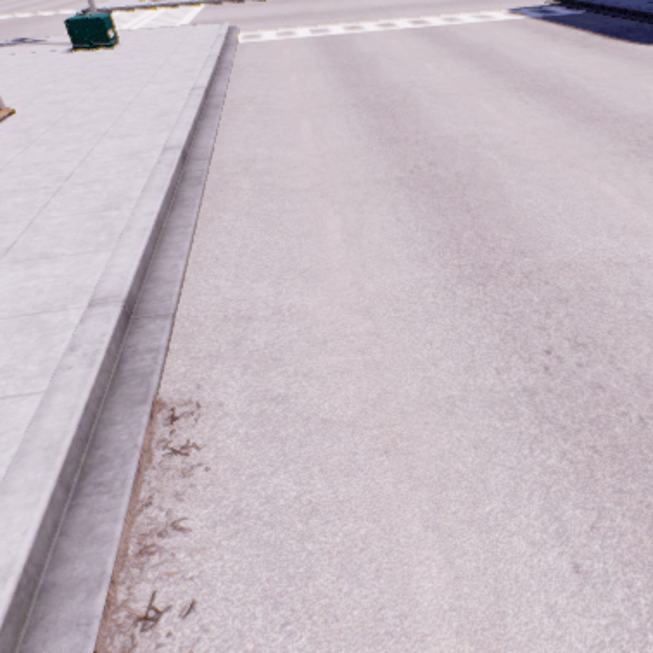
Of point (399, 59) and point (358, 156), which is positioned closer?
point (358, 156)

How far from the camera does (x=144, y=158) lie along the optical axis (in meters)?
9.40

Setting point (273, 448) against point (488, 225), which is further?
point (488, 225)

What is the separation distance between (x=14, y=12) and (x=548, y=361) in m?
53.7

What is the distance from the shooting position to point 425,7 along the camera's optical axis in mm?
28442

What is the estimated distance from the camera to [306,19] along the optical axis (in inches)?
1083

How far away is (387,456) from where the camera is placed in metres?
3.78

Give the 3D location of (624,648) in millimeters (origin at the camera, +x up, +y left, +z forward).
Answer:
(-1596, -1476, 2537)

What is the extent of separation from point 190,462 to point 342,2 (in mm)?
36516

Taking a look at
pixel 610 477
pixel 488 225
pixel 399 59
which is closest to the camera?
pixel 610 477

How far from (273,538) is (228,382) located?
163 centimetres

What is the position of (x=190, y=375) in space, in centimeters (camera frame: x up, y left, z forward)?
(-43, 112, 483)

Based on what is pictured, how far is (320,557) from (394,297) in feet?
9.53

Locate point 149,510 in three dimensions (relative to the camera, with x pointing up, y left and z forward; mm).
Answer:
(-1199, 1125, 3679)

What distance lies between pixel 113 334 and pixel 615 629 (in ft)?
14.3

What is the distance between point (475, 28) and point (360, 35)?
4.42m

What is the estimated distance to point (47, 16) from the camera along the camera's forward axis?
132 ft

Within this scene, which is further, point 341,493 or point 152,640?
point 341,493

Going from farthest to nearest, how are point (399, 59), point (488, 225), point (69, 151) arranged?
point (399, 59)
point (69, 151)
point (488, 225)

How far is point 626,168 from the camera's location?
7.77 m

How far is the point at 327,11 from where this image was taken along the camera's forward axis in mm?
30386

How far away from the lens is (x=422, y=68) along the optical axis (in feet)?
50.1

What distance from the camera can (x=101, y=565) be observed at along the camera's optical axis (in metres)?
3.30
